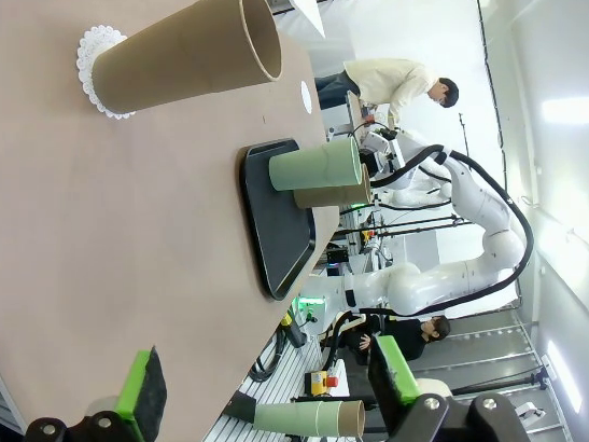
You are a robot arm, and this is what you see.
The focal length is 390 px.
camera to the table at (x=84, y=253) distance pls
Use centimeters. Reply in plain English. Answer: Measured from the camera, the table at (x=84, y=253) is 28.4 centimeters away.
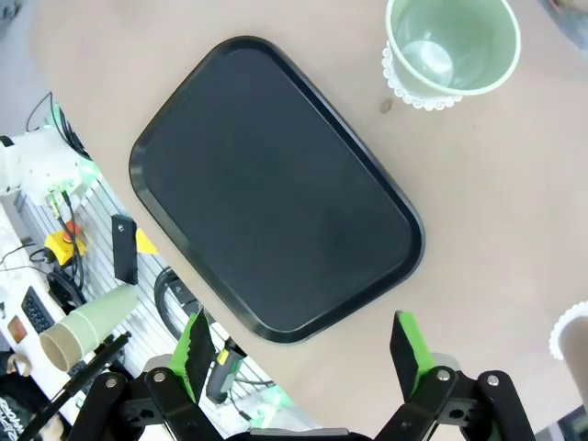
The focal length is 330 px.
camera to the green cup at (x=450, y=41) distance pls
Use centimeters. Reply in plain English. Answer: Measured from the camera, the green cup at (x=450, y=41) is 25.8 centimeters away.
